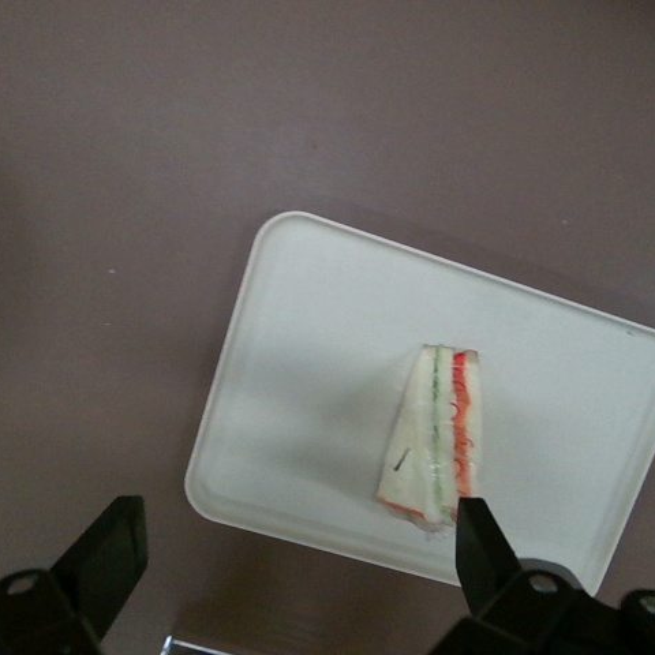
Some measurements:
required lateral move for the tray at (302, 355): left
fingers to the tray at (302, 355) forward along the gripper's pointing direction: 27.5 cm
